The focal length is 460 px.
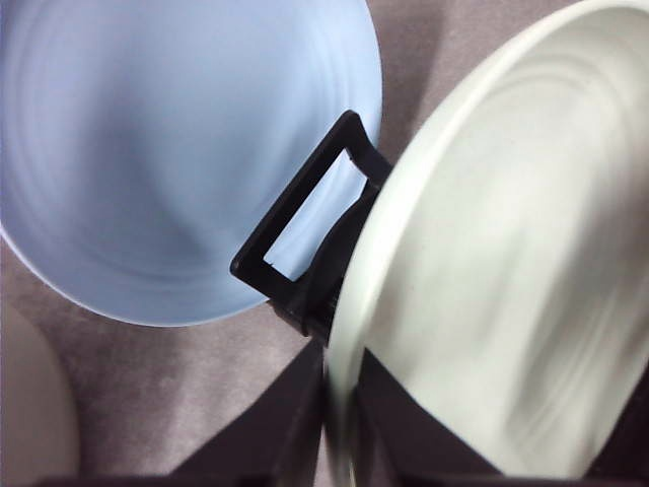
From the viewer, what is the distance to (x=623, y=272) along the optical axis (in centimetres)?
20.6

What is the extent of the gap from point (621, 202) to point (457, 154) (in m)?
0.102

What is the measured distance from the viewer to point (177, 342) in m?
0.304

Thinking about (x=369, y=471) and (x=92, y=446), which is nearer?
(x=369, y=471)

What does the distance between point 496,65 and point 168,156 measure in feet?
0.569

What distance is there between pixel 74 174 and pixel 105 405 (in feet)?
0.567

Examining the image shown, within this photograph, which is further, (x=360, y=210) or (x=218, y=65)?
(x=360, y=210)

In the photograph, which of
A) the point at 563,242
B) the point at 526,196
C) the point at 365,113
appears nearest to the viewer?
the point at 526,196

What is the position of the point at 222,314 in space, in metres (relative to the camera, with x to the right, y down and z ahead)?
(-0.061, 0.040, 0.255)

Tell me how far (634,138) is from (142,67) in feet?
0.671

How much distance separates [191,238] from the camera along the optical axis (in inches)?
9.84

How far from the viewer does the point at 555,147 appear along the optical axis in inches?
6.09

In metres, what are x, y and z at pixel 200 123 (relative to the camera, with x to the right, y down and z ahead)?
(-0.068, -0.061, 0.234)

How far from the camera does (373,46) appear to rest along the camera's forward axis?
9.98 inches

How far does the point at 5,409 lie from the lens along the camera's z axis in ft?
0.794

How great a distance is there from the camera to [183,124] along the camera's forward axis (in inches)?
9.01

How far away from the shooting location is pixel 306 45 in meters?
0.248

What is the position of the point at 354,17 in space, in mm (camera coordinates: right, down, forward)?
(11, -118, 242)

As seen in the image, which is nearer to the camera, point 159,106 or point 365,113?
point 159,106

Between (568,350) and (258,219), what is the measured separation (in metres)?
0.172

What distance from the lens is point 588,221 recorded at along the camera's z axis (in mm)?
186

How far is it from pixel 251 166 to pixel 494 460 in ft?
0.615

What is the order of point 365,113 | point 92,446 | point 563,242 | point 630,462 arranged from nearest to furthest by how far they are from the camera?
point 563,242, point 630,462, point 365,113, point 92,446
